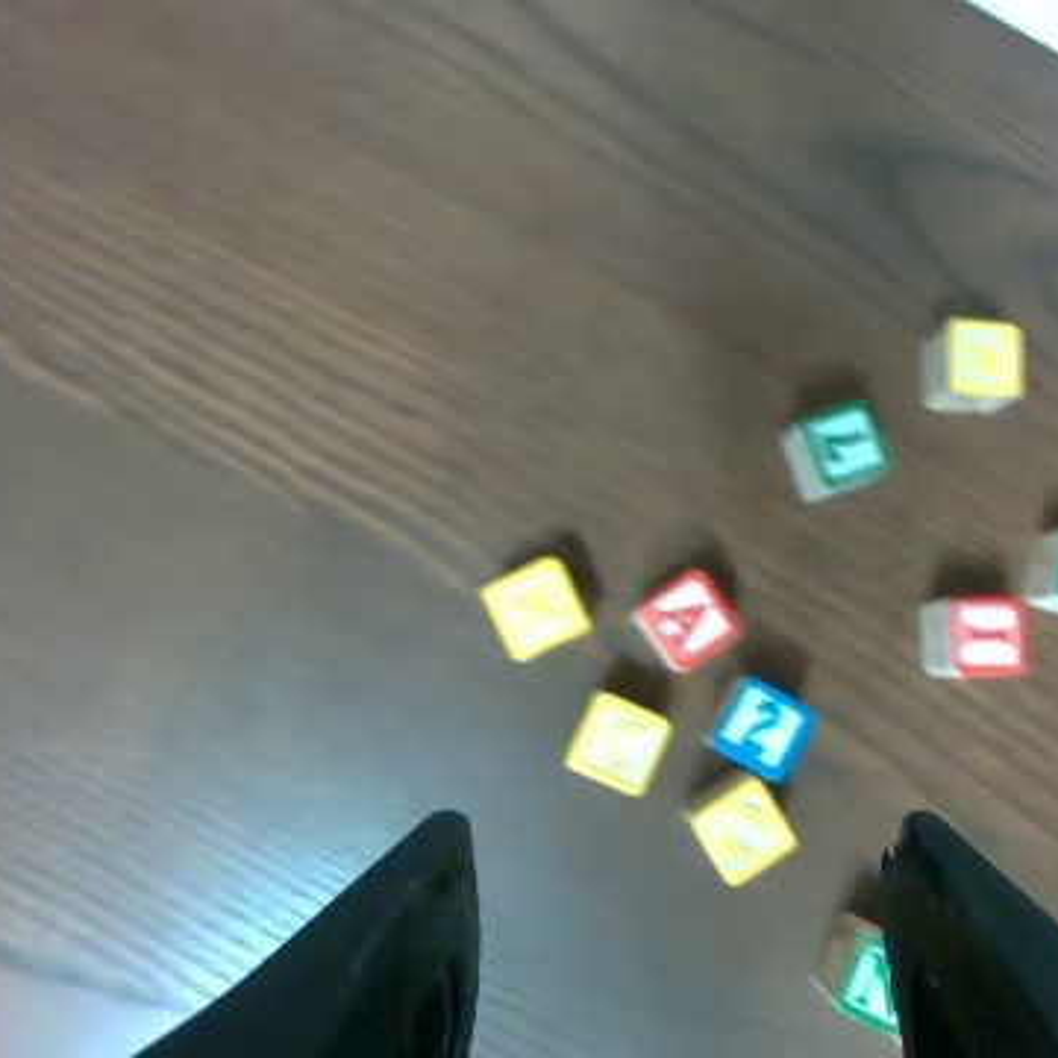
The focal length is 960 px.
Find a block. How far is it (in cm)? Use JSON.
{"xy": [736, 818], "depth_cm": 35.5}
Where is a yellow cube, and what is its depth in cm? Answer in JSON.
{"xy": [624, 733], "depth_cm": 35.4}
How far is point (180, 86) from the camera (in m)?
0.391
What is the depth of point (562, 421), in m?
0.395
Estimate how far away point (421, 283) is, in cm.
39.5
